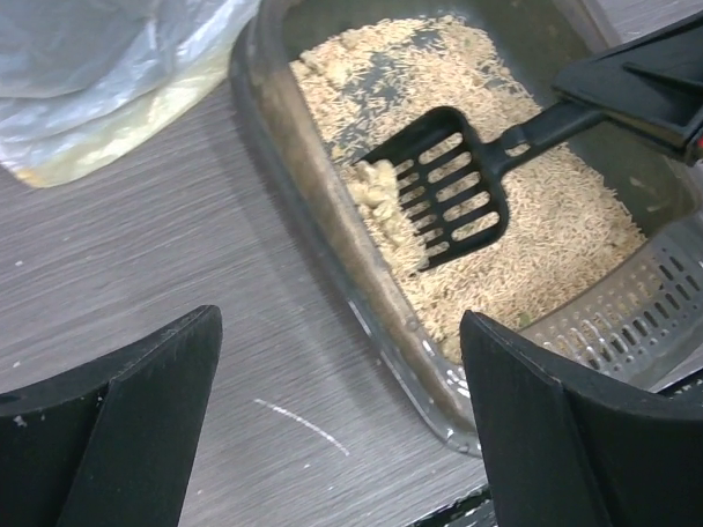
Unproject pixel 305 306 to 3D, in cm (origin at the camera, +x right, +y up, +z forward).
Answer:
(-3.5, -3.3, 34.1)

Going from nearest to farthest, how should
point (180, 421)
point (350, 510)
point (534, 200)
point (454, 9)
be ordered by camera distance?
point (180, 421) < point (350, 510) < point (534, 200) < point (454, 9)

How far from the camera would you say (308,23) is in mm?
351

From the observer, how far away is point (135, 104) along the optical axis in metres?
0.33

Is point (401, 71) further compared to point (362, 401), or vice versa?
point (401, 71)

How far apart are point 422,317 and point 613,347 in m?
0.12

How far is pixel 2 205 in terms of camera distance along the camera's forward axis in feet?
1.08

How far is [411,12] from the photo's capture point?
0.39 metres

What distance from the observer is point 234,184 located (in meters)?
0.35

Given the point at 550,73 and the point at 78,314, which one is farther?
the point at 550,73

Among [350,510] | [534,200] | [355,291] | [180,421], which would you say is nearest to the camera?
[180,421]

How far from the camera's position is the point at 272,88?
0.874 ft

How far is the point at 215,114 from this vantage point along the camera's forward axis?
14.29 inches

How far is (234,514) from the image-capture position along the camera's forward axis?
1.010 feet

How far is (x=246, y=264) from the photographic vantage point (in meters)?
0.34

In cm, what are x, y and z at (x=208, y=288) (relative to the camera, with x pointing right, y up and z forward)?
(-10.7, -1.9, 33.6)

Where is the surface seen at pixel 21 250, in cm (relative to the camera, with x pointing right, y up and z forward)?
(-24.3, 1.0, 32.5)

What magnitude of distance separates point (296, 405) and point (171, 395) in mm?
233

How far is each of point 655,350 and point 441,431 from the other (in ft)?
0.47

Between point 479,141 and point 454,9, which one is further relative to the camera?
point 454,9

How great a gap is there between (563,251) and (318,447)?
23.9 cm

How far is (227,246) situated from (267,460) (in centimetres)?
15.9

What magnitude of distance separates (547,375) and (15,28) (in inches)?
11.58
